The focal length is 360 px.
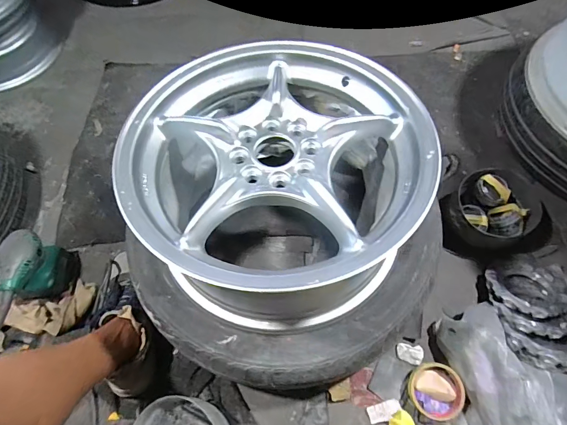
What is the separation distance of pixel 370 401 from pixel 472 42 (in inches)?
38.74

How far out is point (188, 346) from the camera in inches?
20.43

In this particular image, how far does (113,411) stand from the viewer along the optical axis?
62.1 centimetres

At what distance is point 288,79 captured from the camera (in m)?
0.58

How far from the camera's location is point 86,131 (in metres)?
0.94

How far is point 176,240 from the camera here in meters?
0.41

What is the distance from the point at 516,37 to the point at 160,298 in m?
1.16

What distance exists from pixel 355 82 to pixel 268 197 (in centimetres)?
25.3

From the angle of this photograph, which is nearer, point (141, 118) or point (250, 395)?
point (141, 118)

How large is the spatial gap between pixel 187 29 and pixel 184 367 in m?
1.03

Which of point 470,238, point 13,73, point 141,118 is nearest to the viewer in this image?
point 141,118

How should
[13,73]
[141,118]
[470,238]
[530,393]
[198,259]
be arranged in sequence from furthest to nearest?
[13,73], [470,238], [530,393], [141,118], [198,259]

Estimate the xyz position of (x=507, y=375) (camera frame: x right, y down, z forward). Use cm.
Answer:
(34.9, 25.4, 56.6)

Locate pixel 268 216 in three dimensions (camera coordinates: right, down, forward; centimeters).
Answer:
(-3.2, 0.9, 77.2)

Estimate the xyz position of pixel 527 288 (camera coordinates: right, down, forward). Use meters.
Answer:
(0.458, 0.143, 0.683)

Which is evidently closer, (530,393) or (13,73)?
(530,393)

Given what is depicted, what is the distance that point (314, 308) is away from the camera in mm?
511

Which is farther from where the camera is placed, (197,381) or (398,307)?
(197,381)

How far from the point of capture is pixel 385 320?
522 millimetres

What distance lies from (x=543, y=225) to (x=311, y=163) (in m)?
0.59

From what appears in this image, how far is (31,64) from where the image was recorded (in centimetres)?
102.8

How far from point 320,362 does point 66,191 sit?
2.382 ft

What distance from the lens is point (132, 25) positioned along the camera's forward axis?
1.12 m
